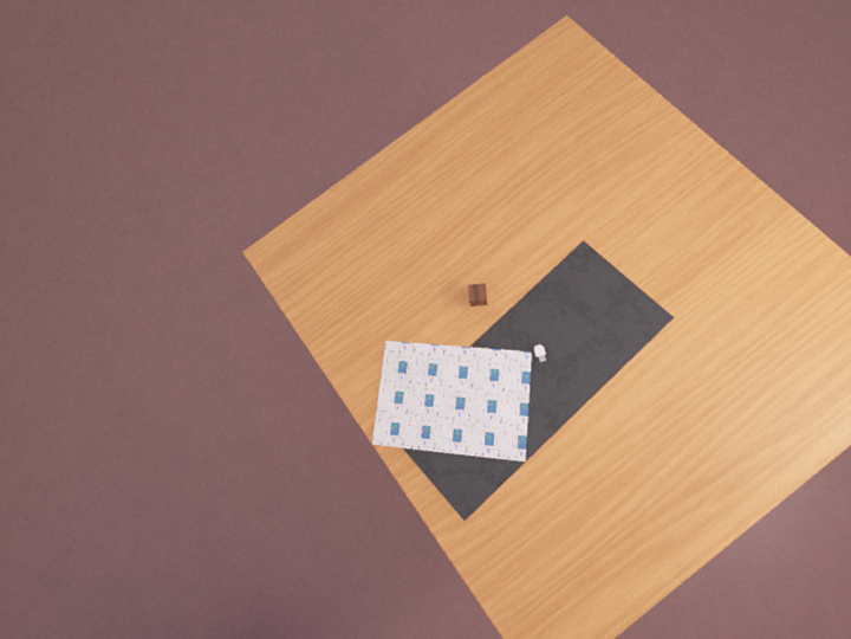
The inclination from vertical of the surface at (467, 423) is 90 deg.
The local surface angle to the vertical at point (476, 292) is 90 deg.
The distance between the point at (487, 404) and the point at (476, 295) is 22 cm.
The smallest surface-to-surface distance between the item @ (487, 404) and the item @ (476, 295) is 9 cm.
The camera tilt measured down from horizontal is 72 deg.
